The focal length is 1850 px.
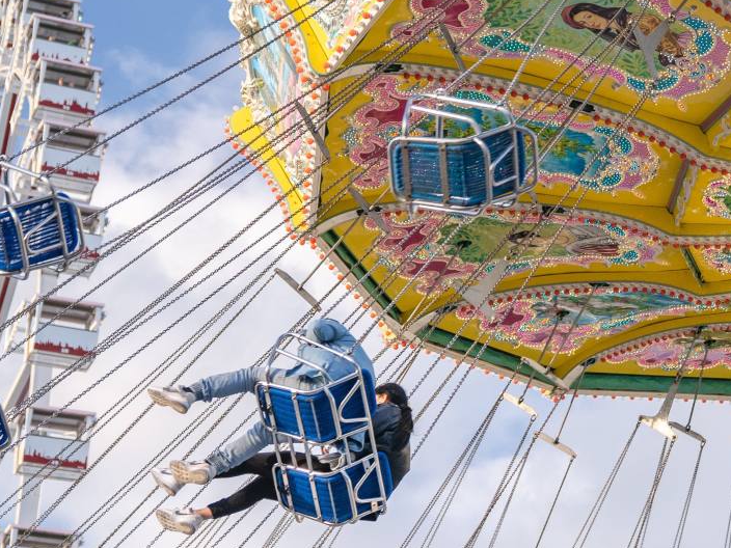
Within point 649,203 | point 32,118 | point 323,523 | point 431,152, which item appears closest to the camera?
point 431,152

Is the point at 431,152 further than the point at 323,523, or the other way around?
the point at 323,523

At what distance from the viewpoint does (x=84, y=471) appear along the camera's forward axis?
15.6 metres

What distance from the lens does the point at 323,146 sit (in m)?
12.4

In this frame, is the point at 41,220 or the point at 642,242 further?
the point at 642,242

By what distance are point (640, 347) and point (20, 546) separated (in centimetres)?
536

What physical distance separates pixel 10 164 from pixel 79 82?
8330 mm

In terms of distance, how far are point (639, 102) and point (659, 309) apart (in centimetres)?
334

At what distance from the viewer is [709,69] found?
11670mm

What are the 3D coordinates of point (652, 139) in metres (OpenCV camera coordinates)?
(1.91, -0.89, 12.21)

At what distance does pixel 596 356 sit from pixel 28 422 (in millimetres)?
4789

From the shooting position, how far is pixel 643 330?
15313mm

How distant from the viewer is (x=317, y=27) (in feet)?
38.2

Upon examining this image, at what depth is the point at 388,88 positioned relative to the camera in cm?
1206

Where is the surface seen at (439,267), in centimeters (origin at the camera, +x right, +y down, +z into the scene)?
(58, -5, 1448)

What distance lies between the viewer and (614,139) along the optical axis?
41.3ft

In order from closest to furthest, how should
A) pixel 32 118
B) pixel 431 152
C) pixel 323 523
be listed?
pixel 431 152
pixel 323 523
pixel 32 118

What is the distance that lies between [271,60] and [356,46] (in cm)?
170

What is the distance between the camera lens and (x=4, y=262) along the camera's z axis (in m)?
10.7

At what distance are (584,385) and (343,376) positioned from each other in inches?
242

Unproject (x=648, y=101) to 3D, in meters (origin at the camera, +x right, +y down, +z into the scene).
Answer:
(1.85, -1.13, 12.05)

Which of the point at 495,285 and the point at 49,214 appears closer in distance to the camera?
the point at 49,214

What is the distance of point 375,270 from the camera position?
14.3 metres
